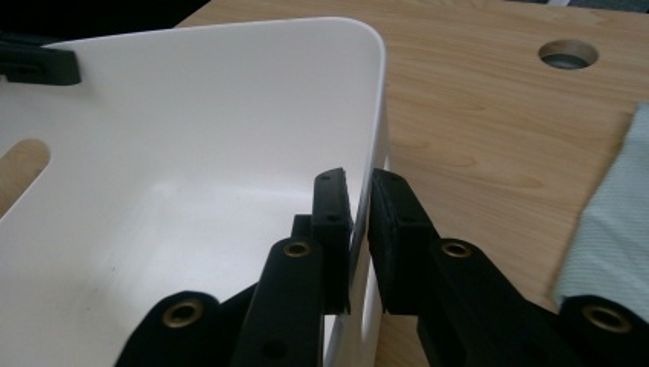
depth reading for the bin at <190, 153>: 10.9in
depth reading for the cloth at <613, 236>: 8.3in
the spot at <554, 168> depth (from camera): 10.0in
